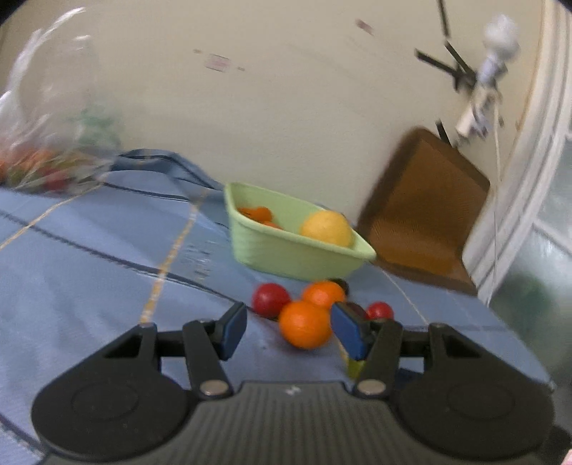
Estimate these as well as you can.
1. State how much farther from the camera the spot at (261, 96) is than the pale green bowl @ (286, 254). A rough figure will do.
110 mm
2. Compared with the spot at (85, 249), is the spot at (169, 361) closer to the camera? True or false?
true
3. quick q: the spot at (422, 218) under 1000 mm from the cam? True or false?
true
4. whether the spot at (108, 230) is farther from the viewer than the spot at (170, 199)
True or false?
false
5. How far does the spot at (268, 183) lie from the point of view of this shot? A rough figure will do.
448 mm
